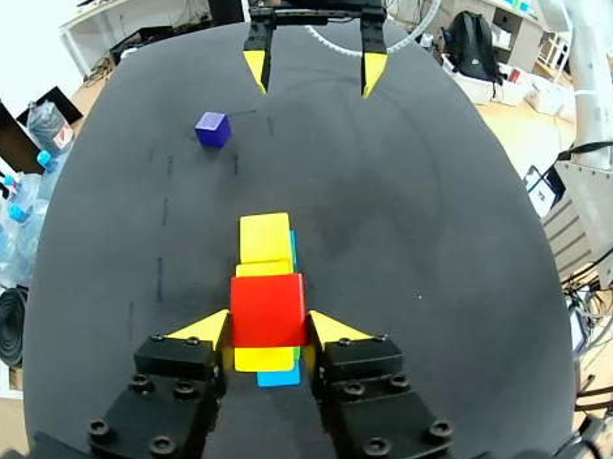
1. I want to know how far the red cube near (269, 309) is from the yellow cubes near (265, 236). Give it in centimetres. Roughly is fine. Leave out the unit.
6
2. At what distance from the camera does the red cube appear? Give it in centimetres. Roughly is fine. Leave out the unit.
11
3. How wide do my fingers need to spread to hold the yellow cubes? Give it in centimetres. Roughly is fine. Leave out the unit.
3
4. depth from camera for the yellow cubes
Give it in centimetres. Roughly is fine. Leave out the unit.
16
